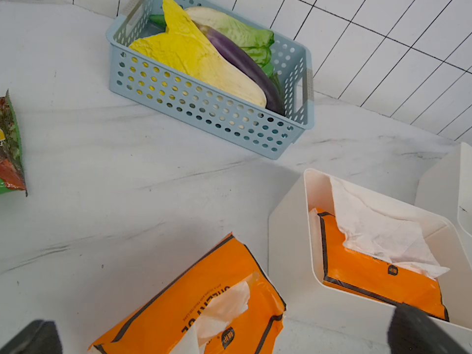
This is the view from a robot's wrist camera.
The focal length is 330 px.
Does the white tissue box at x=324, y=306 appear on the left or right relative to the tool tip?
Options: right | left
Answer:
right
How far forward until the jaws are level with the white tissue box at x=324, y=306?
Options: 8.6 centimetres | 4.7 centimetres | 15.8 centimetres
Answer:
15.8 centimetres
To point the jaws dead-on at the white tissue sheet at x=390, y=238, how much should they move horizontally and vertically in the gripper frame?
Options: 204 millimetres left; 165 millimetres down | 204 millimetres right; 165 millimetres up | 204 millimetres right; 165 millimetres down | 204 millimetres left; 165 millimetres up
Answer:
204 millimetres right; 165 millimetres down
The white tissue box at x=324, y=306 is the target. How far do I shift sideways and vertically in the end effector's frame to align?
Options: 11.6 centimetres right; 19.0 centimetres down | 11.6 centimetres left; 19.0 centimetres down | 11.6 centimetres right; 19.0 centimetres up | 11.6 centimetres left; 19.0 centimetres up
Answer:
11.6 centimetres right; 19.0 centimetres down
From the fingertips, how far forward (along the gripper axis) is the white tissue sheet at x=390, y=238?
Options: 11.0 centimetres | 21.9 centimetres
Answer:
21.9 centimetres
